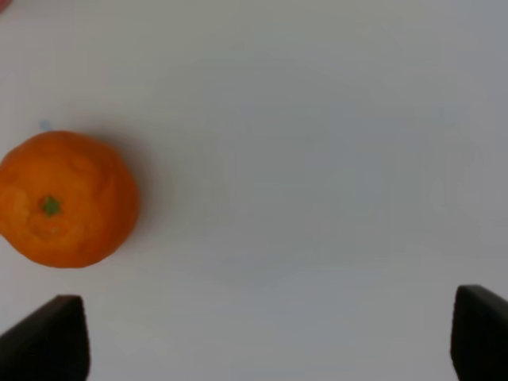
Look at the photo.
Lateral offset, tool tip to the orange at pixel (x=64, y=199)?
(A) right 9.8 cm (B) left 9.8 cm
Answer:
B
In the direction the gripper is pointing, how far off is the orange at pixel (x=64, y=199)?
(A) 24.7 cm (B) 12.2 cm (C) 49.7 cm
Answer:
B
